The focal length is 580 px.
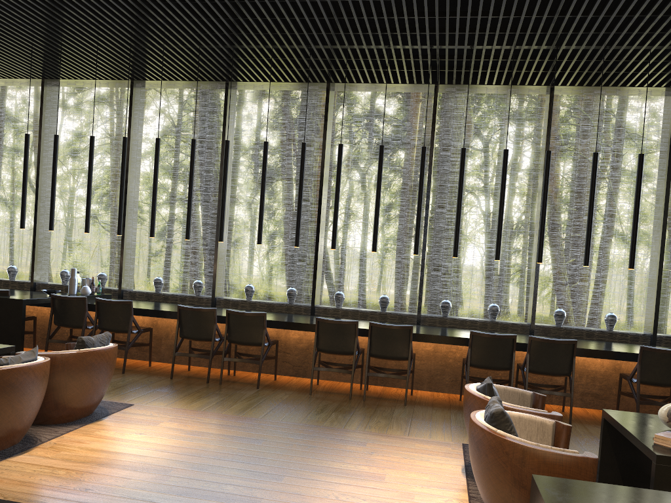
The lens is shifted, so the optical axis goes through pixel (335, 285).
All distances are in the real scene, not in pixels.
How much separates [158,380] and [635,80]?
686 centimetres

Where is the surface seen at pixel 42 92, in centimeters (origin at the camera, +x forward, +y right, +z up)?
(895, -452, 298)

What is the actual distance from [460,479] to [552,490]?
1621 mm

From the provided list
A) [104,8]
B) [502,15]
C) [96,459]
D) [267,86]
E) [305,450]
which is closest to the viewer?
[96,459]

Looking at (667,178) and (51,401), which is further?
(667,178)

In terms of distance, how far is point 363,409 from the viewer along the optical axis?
5.70 metres

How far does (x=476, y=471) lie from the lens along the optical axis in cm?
312

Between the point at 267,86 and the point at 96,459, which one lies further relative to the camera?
the point at 267,86

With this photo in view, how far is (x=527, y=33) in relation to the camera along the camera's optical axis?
603 centimetres

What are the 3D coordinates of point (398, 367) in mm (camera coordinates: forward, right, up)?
(6827, 736, -964)

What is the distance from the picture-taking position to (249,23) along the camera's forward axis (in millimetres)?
6389

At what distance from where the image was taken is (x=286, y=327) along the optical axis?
672cm

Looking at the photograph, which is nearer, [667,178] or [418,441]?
[418,441]

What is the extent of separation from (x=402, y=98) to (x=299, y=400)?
177 inches

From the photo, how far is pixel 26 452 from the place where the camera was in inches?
151

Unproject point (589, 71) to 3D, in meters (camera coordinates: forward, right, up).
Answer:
(7.15, 3.13, 2.65)

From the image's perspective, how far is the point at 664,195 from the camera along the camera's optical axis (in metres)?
7.39

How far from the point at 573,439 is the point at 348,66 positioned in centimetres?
512

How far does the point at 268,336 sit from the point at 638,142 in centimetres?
1778

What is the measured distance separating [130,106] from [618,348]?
7.41 metres

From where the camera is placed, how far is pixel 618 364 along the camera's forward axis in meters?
6.39

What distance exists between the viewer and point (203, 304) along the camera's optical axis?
860 cm

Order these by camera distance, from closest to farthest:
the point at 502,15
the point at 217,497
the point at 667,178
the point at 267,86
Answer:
the point at 217,497 → the point at 502,15 → the point at 667,178 → the point at 267,86
